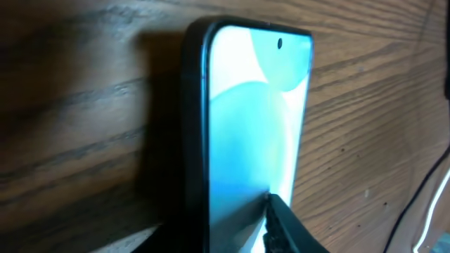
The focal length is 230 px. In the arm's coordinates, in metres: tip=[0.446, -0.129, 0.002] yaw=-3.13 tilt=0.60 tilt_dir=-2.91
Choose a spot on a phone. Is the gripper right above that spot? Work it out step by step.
Phone: pixel (247, 56)
Going straight down, the gripper lands at: (223, 207)
Error right in the image ~ 0.004 m
Error up in the image ~ 0.060 m
Image right, in the arm's axes = (cos(yaw), sin(yaw)) = (cos(-3.13), sin(-3.13)) = (-1.000, -0.012)
Image up, in the arm's axes = (-sin(yaw), cos(yaw)) = (0.012, -1.000)
Move = error right * image right + error up * image up = 0.004 * (-1.000, -0.012) + 0.060 * (0.012, -1.000) = (-0.003, -0.060) m
New position = tip + move = (0.446, -0.129) + (-0.003, -0.060) = (0.443, -0.189) m
Distance to move = sqrt((-0.003)**2 + (-0.060)**2) = 0.060 m
Lined up (within 0.02 m)? 0.060 >= 0.02, so no
